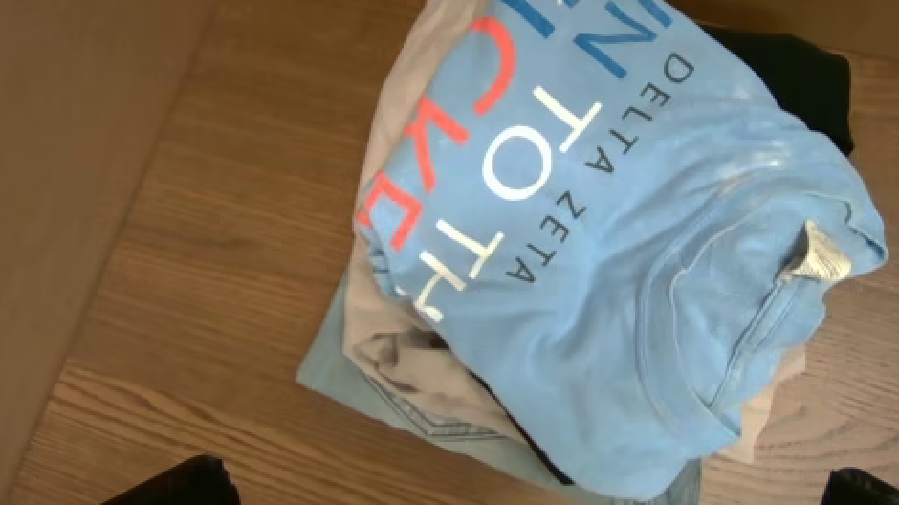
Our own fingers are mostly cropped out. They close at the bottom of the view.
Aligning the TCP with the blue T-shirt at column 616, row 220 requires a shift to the right.
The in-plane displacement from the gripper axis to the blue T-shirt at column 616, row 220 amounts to 1.8 inches right and 1.7 inches down.
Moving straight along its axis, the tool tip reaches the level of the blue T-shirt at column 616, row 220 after 8.9 inches.
